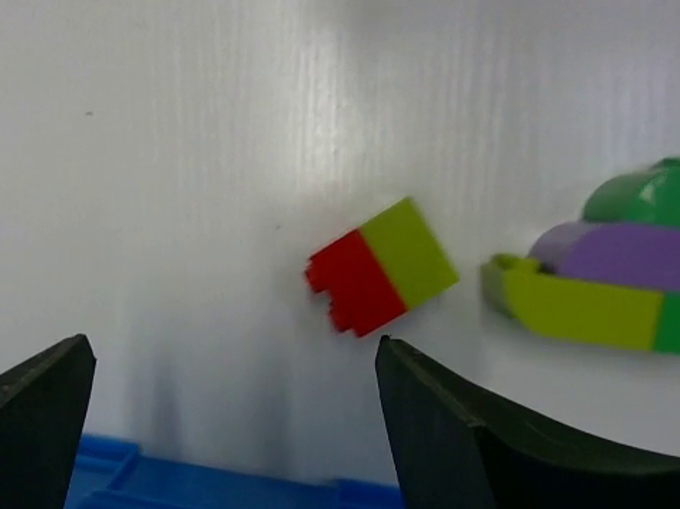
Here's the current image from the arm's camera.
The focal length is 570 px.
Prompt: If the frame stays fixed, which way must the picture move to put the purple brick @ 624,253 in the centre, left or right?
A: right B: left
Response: B

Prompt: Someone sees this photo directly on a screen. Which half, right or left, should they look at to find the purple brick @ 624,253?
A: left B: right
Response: B

